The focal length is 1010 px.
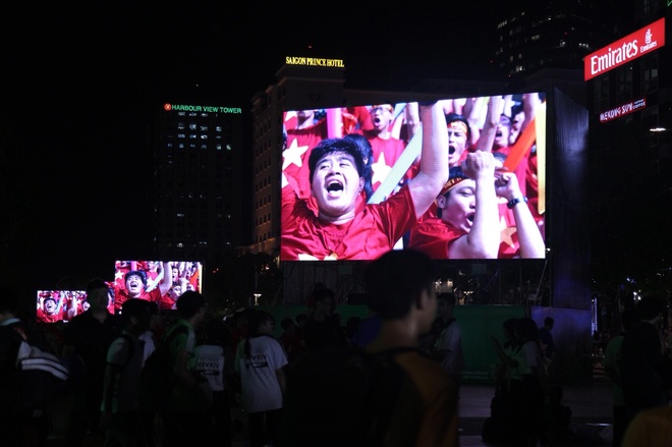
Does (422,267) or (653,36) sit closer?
(422,267)

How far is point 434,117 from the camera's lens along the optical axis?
35156mm

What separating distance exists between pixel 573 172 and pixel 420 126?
5550mm

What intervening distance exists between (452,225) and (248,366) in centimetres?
2502

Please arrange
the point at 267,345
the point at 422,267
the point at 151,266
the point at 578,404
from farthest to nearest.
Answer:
the point at 151,266
the point at 578,404
the point at 267,345
the point at 422,267

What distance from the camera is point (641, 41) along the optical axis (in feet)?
244

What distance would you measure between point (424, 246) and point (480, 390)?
9262mm

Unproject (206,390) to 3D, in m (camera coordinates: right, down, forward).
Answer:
(-1.12, 1.44, 8.69)

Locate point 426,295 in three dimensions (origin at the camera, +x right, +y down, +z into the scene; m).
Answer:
(0.30, 0.24, 3.30)

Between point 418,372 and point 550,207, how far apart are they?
30.4 meters

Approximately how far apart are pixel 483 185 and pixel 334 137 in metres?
5.89

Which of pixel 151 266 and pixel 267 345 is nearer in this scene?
pixel 267 345

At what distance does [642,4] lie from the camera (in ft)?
251

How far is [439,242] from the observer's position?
34.3m

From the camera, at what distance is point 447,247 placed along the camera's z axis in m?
34.2

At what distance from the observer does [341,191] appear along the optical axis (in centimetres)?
3597

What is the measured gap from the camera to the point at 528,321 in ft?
35.8

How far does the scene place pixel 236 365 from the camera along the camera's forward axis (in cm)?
1025

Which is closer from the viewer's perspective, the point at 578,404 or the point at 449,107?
the point at 578,404

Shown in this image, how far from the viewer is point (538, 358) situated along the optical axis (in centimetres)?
1059

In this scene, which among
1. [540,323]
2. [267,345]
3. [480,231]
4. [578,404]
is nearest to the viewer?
[267,345]

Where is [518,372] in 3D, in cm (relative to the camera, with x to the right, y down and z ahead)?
(194, 157, 1067)

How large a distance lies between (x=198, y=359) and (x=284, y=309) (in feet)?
70.2
